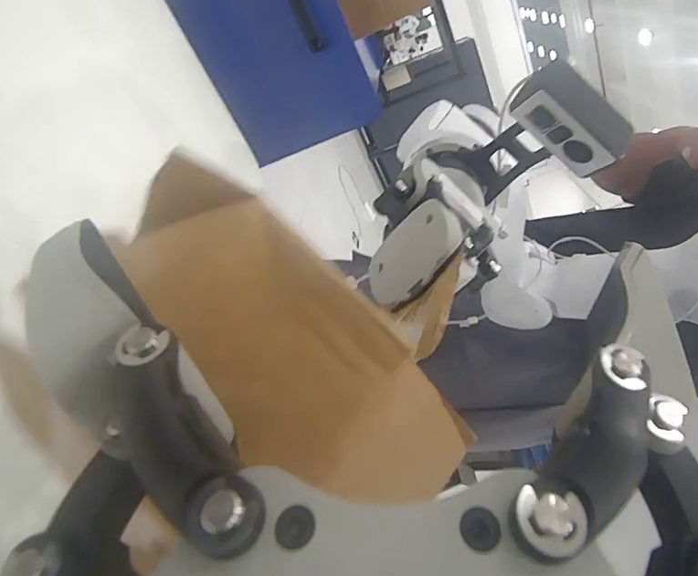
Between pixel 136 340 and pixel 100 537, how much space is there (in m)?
0.03

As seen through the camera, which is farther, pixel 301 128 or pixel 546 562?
pixel 301 128

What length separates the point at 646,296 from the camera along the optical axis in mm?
95

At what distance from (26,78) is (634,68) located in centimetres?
776.8

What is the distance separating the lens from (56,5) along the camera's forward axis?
1.138 ft

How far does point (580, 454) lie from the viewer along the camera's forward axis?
0.07 m

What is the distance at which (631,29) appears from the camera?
5500 millimetres

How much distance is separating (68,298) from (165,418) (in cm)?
3.0

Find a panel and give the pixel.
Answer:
(280, 330)

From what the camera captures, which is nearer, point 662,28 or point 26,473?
point 26,473

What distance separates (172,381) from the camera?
8.1 cm

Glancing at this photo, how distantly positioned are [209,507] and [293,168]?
2.94 metres

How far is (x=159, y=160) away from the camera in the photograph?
42.9cm

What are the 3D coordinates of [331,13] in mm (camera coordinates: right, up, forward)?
(-29, 404, 599)

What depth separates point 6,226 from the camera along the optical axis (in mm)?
272

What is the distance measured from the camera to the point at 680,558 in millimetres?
71

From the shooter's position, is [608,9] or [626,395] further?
[608,9]

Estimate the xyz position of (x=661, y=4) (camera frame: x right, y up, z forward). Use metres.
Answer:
(4.106, 3.694, 4.809)
